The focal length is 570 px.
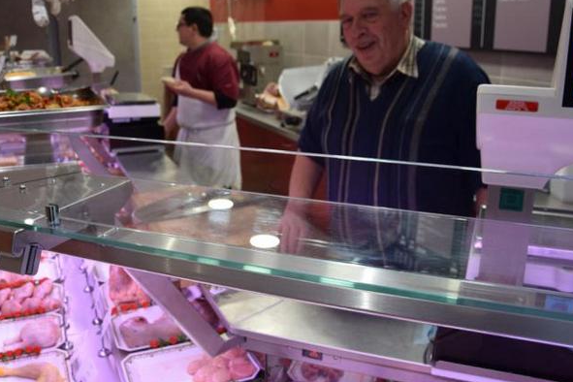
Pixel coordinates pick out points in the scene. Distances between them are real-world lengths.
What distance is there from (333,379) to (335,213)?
1.82ft

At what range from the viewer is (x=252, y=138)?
5698 mm

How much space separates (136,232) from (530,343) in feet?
2.92

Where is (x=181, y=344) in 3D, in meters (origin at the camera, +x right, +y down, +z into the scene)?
(-0.35, 0.52, 1.92)

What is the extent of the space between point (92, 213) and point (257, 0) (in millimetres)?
6119

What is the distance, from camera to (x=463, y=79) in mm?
2089

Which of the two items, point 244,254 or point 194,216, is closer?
point 244,254

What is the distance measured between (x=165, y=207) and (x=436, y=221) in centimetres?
66

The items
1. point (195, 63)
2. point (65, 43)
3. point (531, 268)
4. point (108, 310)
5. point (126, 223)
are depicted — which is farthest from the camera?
point (65, 43)

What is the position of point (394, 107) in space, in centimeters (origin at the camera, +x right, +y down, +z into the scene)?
(41, -32, 217)

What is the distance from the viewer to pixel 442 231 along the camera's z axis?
126 cm

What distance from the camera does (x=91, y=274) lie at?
95.0 inches

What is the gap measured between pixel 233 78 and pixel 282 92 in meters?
0.70

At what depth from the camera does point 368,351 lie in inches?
55.6

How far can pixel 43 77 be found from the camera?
5.15 metres

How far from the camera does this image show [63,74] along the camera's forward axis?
5470 mm

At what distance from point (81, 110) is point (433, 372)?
3089mm

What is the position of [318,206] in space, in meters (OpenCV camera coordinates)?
(0.08, 0.04, 1.43)

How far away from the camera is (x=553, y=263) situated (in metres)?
1.09

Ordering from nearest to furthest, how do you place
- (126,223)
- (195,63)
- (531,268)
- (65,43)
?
1. (531,268)
2. (126,223)
3. (195,63)
4. (65,43)

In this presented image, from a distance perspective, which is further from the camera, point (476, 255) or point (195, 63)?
point (195, 63)

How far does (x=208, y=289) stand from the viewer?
1774 millimetres

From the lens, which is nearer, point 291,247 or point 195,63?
point 291,247
